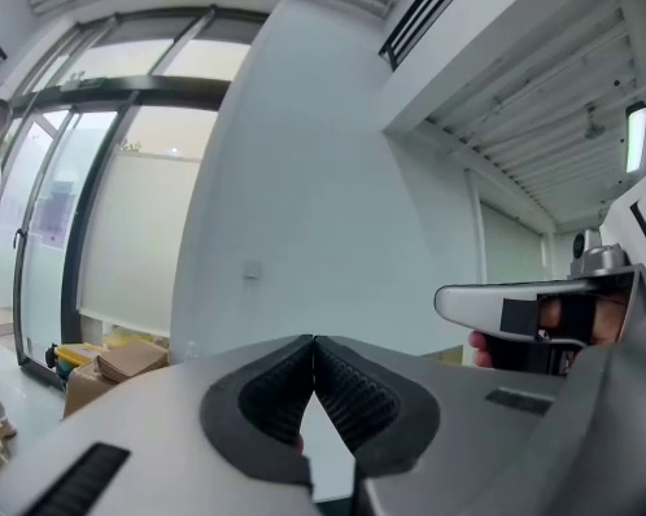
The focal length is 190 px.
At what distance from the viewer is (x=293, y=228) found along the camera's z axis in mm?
1013

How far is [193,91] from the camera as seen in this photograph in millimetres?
1030

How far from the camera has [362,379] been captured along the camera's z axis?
0.256 feet

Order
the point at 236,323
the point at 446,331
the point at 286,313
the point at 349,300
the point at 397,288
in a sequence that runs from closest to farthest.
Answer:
the point at 236,323 < the point at 286,313 < the point at 349,300 < the point at 397,288 < the point at 446,331

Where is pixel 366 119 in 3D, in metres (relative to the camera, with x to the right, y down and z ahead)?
(0.345, -1.045, 1.271)

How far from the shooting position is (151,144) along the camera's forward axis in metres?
1.00

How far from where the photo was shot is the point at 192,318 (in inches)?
31.74

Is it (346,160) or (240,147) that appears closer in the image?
(240,147)

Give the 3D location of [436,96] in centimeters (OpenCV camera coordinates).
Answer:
(77.0, -104.2, 95.0)

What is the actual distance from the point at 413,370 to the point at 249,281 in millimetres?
934

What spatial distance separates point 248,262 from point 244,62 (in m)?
1.44

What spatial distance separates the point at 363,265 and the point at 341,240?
0.651 feet

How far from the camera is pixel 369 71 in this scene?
137.1 centimetres

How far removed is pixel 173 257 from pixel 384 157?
1.59 m

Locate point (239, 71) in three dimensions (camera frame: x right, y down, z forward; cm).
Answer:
(-56.5, -127.8, 93.7)

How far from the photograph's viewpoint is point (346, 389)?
3.40 inches

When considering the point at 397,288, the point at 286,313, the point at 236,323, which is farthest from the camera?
the point at 397,288

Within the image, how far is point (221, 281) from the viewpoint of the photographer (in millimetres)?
869

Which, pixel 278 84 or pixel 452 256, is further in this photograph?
pixel 452 256

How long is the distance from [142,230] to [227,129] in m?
0.85

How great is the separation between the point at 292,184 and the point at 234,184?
1.038ft

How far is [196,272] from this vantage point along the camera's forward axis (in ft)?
2.71

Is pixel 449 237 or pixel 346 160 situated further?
pixel 449 237
